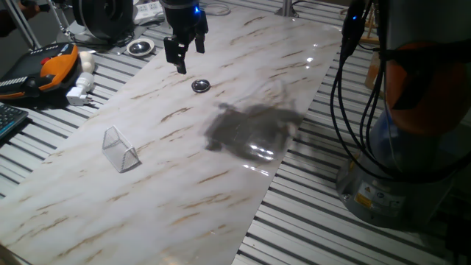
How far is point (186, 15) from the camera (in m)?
0.720
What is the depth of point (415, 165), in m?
0.657
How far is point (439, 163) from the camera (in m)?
0.674
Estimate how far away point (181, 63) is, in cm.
79.2
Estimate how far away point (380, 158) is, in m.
0.678
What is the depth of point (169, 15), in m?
0.726
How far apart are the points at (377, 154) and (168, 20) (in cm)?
52.3
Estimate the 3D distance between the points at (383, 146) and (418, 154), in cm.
6.4
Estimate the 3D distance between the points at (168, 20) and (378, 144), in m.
0.514
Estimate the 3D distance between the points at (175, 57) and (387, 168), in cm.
50.4
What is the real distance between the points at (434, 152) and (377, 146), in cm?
10.4
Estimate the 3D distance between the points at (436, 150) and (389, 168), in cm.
9.3
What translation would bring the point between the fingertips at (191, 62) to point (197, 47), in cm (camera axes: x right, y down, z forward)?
1.3, -4.0, 1.4
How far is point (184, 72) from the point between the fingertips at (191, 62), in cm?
4.8
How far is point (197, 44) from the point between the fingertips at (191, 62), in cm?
4.9
